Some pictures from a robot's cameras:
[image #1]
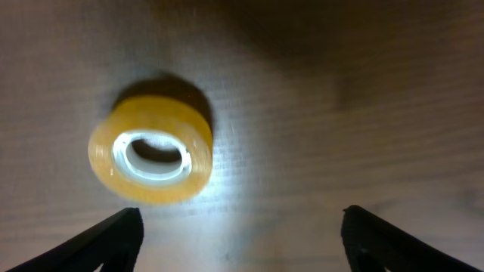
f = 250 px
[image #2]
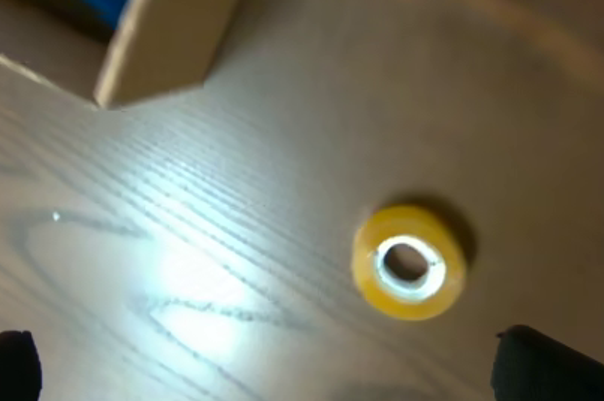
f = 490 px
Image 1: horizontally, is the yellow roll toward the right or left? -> left
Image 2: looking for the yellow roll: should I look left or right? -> right
